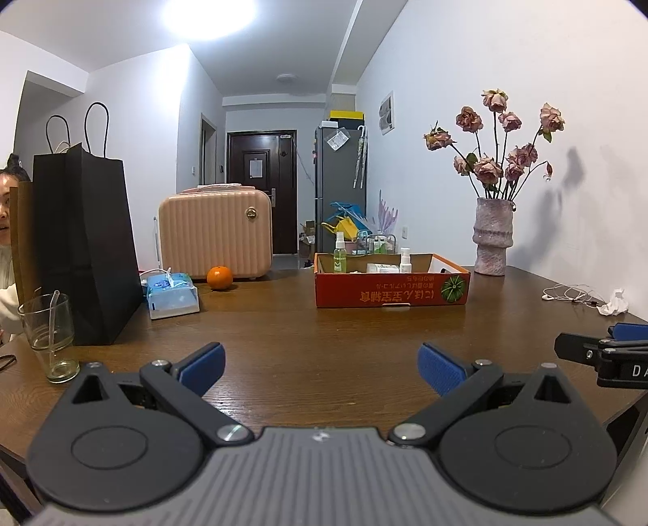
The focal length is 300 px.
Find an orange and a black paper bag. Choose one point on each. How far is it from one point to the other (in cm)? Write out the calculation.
Orange: at (220, 277), depth ≈ 69.2 cm
Black paper bag: at (87, 247), depth ≈ 36.1 cm
Gap in the image plane ≈ 12.8 cm
Depth gap = 69.2 - 36.1 = 33.1 cm
Total distance = √(gap in the image plane² + depth gap²) = √(12.8² + 33.1²) = 35.5 cm
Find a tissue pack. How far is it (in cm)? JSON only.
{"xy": [172, 295], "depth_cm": 52.6}
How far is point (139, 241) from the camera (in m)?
2.698
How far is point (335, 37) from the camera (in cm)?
249.4
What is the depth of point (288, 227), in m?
5.051
